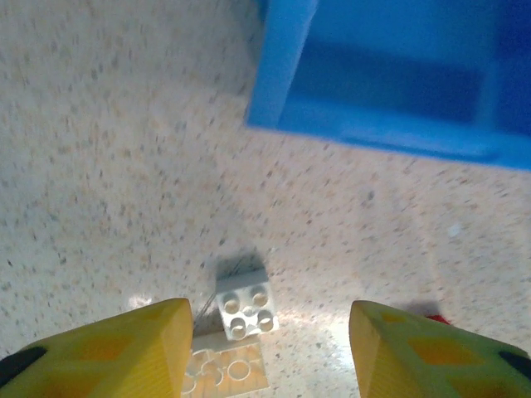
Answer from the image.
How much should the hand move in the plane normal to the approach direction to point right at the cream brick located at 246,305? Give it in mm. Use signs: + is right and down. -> -13, 63
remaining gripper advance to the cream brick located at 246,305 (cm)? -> 6.7
